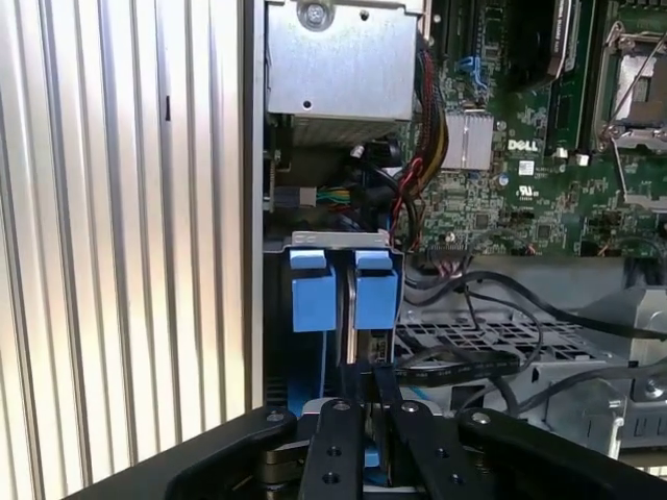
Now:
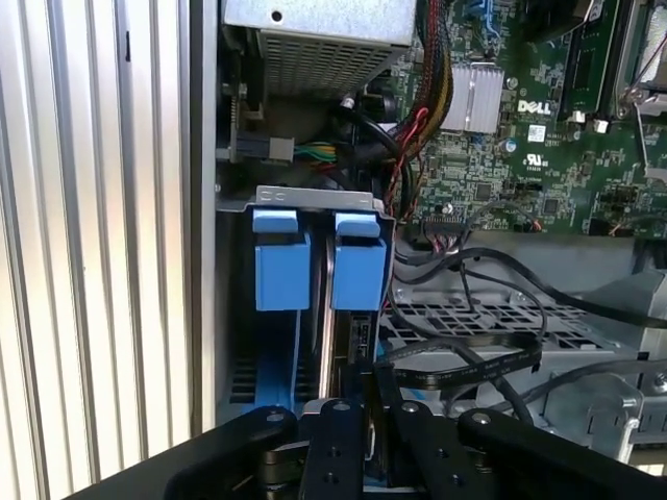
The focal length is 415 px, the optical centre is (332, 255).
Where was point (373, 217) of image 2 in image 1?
[386, 252]
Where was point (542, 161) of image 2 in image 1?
[533, 192]
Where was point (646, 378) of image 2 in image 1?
[638, 385]
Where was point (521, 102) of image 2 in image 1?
[511, 141]
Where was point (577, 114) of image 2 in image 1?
[561, 150]
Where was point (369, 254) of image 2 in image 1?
[384, 282]
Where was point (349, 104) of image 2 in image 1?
[360, 152]
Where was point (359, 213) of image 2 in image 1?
[374, 250]
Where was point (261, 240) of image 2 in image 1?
[296, 274]
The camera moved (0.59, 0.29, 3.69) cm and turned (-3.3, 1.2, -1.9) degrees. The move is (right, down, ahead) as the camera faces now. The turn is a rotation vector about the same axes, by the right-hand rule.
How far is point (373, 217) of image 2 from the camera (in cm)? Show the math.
Match in image 1: (386, 252)
Lens distortion: small
With the camera's turn undone = (386, 252) rotated by (3.3, -1.2, 1.9) degrees = (378, 230)
Shift in y = 230 − 217 = 13 px
Pixels from centre = 230 − 255 = -25 px
Depth = (focal length × move down − pixels from centre × move ahead) / shift = (415 × 0.29 − (-25) × 3.69) / 13 = (120.35 − (-92.25)) / 13 = 212.6 / 13 = 16.4 cm
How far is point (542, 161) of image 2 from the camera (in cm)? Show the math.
Match in image 1: (533, 192)
Lens distortion: small
With the camera's turn undone = (533, 192) rotated by (3.3, -1.2, 1.9) degrees = (527, 175)
Shift in x = 527 − 542 = -15 px
Pixels from centre = 527 − 332 = 195 px
Depth = (focal length × move right − pixels from centre × move ahead) / shift = (415 × 0.59 − 195 × 3.69) / (-15) = (244.85 − 719.55) / (-15) = -474.7 / (-15) = 31.6 cm
